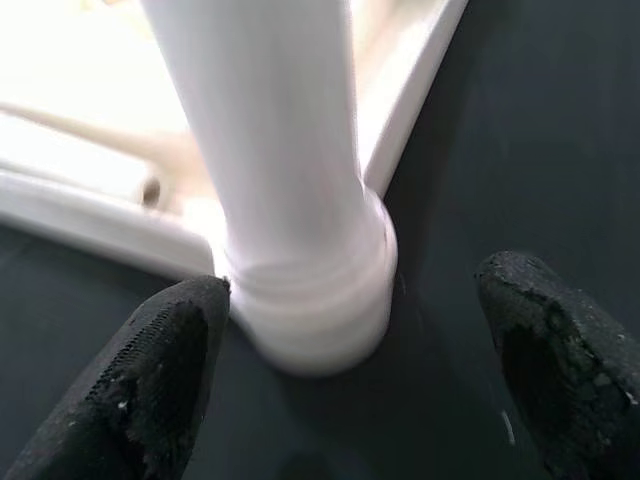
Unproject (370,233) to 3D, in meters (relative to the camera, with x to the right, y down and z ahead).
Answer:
(0.013, -0.002, 0.116)

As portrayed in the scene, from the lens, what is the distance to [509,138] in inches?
7.04

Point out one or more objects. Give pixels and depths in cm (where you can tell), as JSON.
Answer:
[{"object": "white table leg", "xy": [269, 149], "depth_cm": 7.6}, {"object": "black cloth", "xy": [520, 129]}]

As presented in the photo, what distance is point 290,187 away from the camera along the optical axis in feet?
0.27

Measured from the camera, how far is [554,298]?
70mm

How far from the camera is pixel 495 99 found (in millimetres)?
195

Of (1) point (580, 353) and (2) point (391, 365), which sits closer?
(1) point (580, 353)

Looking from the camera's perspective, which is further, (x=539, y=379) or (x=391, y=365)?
(x=391, y=365)

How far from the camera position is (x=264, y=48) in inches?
2.50

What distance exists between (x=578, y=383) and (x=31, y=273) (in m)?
0.17

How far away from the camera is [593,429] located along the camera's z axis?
6.3 centimetres

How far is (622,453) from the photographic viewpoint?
5.9 cm

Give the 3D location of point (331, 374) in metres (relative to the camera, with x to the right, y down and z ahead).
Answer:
(0.002, 0.040, 0.122)

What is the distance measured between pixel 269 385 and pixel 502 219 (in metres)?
0.10

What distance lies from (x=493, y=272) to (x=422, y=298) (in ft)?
0.16

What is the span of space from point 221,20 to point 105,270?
11.7 cm

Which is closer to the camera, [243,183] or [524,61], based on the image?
[243,183]

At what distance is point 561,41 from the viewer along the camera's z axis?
0.22 m
